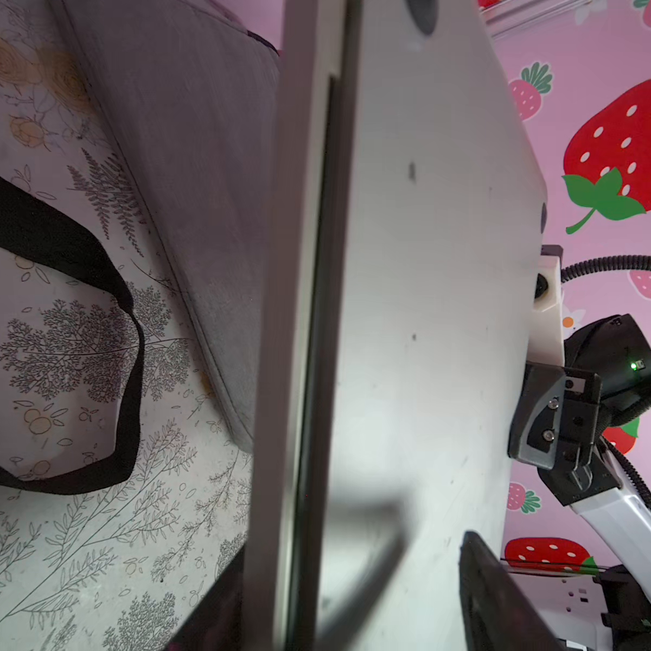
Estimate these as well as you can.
How far does the hand have to reach forward to get level with the black strap @ [30, 248]? In centimetres, please. Leave out the unit. -> 16.2
If the gripper were to line up with the black strap @ [30, 248], would it shift left or right? -> left
To get the black strap @ [30, 248] straight ahead of the gripper, up or down in its camera view? -> up
